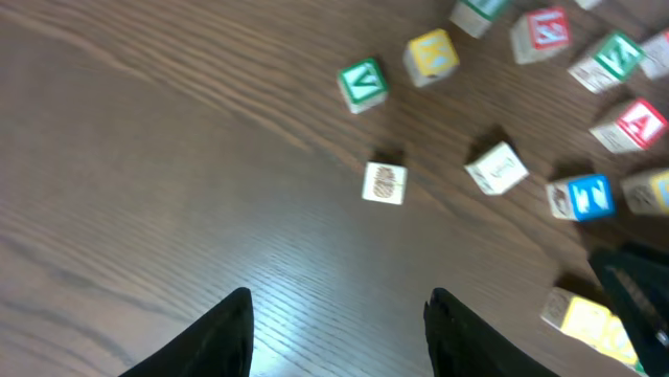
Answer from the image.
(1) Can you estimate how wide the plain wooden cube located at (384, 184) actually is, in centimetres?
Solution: 3.2cm
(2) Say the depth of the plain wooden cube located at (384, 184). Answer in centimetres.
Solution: 26.8cm
